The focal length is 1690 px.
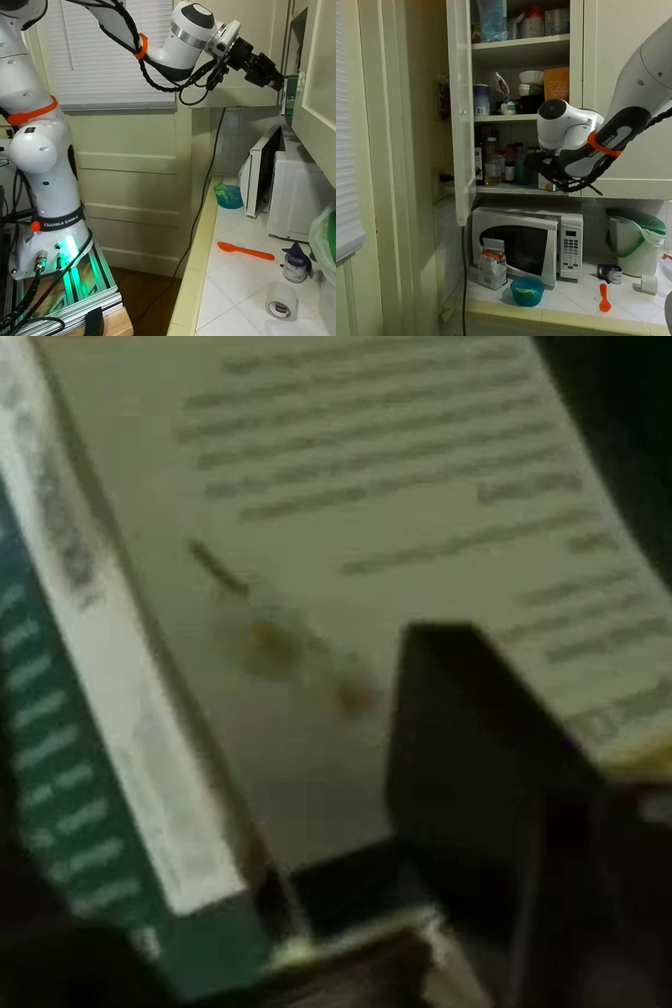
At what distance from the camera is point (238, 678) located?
7.05 inches

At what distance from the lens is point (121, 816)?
0.18m

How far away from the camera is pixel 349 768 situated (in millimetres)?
182

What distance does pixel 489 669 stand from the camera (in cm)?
16.2

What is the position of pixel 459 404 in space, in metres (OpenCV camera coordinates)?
(0.014, -0.033, 0.215)

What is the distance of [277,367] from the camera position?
0.653 feet

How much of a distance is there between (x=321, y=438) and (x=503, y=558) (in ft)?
0.09

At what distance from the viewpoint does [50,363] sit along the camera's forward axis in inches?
7.13

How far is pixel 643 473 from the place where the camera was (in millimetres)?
334

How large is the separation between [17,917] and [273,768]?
7.0 cm

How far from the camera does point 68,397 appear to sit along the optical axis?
0.18 meters

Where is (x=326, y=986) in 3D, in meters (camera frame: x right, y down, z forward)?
(-0.003, 0.054, 0.304)

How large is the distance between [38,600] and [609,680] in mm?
66

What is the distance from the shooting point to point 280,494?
0.19 meters

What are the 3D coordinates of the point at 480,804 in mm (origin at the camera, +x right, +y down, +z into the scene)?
(12, 11, 156)
